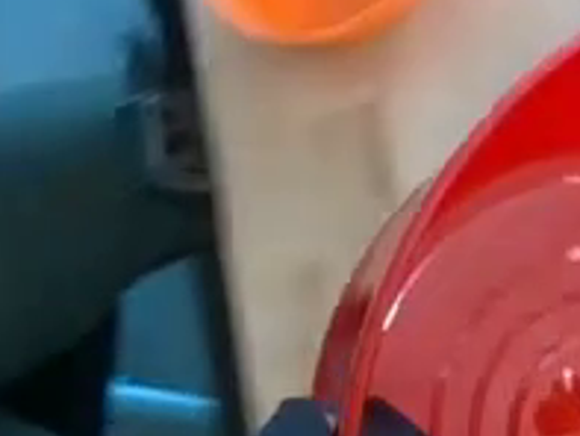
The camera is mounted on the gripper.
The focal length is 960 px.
How far does the point at column 504, row 363 lie from the point of view of this shot (inches)? Answer: ~5.7 in
How far away does the point at column 578, row 113 sit from the point where this was shot (inches)? Answer: ~5.5 in
Which is more close to camera, the point at column 304, row 422 or the point at column 142, row 60? Answer: the point at column 304, row 422
I'd like the distance from the camera to the point at column 572, row 157. In inches, please. Answer: ~5.8 in
